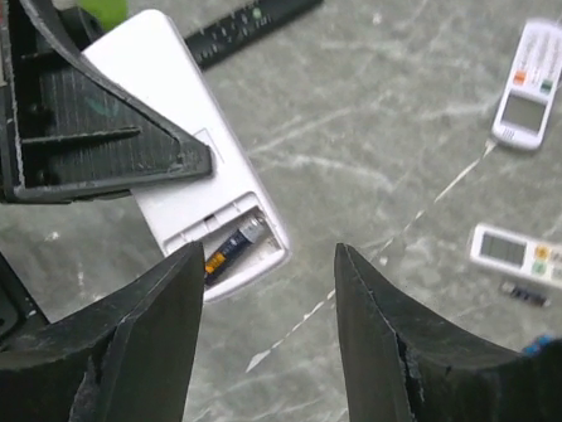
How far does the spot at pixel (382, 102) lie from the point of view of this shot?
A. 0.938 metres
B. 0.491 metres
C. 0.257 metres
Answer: B.
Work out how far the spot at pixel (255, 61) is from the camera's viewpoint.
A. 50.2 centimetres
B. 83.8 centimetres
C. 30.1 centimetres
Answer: A.
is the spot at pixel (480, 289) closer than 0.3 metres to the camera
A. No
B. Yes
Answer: A.
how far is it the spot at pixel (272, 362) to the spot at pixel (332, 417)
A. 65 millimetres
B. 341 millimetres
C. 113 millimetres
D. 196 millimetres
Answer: A.
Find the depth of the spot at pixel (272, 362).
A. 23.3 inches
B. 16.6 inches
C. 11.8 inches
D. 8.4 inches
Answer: B.
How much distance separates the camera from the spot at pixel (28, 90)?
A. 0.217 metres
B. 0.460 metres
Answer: A.
